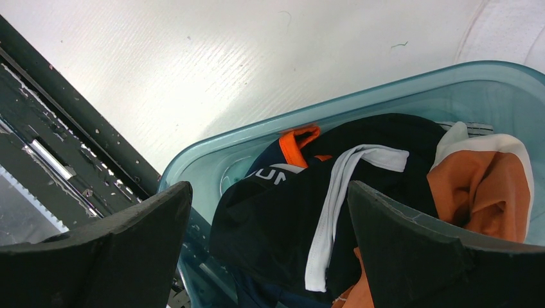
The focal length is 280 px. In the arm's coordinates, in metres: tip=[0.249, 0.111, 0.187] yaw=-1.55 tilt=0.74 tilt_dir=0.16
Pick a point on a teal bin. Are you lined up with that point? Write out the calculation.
Teal bin: pixel (489, 92)
Where the gripper would land if it went straight down: (286, 151)
Error right in the picture ≈ 0.171 m
Error up in the picture ≈ 0.055 m
Picture right, in the arm's axes = (cos(yaw), sin(yaw)) = (cos(-1.55), sin(-1.55)) = (0.021, -1.000)
Picture up, in the arm's axes = (-sin(yaw), cos(yaw)) = (1.000, 0.021)
Move = error right * picture right + error up * picture up = 0.171 * (0.021, -1.000) + 0.055 * (1.000, 0.021) = (0.059, -0.170) m
New position = tip + move = (0.249, 0.111) + (0.059, -0.170) = (0.308, -0.059) m
Length of the move = sqrt(0.059^2 + (-0.170)^2) = 0.180 m
Lined up (within 0.02 m)? 0.180 >= 0.02, so no
